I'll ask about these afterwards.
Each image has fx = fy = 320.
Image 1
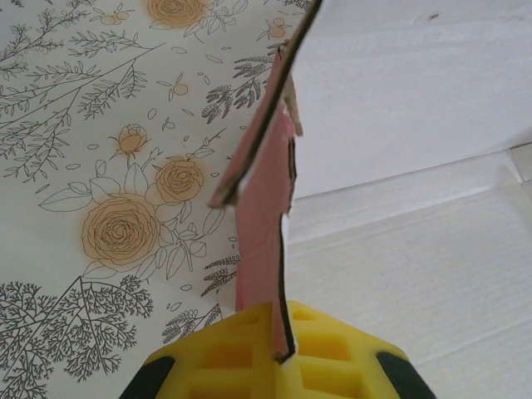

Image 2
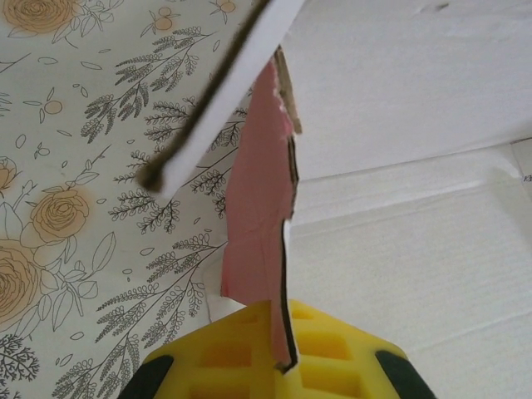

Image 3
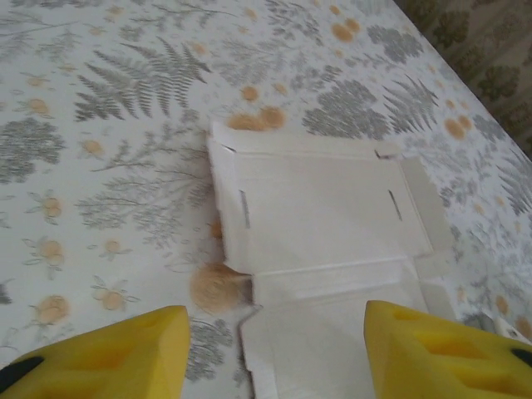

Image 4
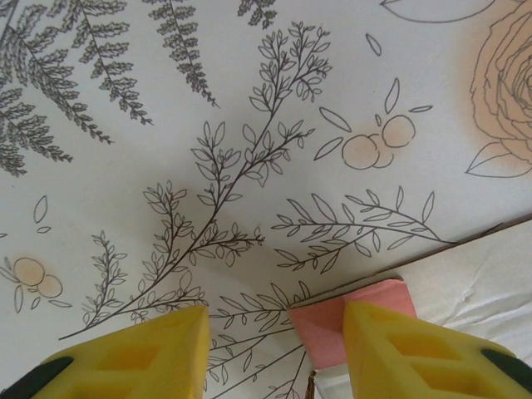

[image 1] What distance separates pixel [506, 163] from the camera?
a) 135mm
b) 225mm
b
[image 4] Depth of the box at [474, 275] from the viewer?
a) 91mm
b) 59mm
a
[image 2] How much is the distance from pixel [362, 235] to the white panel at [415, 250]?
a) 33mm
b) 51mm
a
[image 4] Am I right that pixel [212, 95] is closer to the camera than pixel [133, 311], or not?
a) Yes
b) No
a
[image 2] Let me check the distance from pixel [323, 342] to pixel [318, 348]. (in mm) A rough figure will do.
2mm
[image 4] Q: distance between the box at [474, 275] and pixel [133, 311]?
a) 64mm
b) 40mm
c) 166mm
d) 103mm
d
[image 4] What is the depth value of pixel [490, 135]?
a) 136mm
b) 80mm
b
